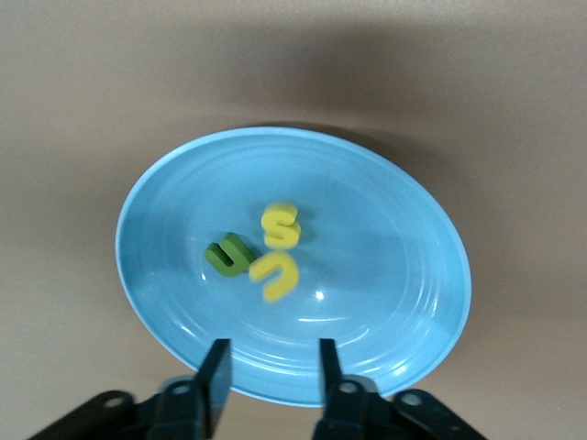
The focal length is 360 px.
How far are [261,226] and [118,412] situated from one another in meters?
0.117

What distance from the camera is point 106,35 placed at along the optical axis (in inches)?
6.49

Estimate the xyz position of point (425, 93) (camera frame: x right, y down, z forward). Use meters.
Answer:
(0.057, -0.058, 0.157)

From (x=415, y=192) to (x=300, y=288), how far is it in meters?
0.097

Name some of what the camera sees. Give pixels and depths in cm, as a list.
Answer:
- blue plate [404, 274]: 19.9 cm

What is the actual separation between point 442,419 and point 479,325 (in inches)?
5.63

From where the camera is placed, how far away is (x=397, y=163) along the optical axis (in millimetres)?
175

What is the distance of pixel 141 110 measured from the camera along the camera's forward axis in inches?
7.14

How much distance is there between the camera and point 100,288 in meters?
0.256

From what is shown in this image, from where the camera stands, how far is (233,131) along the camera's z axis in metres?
0.155

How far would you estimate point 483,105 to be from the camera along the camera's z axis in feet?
0.512

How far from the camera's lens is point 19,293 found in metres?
0.273

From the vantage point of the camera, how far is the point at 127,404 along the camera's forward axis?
10.7 centimetres

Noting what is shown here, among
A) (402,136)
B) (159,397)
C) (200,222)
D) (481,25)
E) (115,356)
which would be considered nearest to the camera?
(159,397)

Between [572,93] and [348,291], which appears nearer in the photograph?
[572,93]

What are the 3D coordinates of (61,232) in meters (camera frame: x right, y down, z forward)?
(-0.155, 0.005, 0.233)

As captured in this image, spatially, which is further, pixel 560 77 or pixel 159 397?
pixel 560 77

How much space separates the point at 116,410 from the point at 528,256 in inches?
7.94
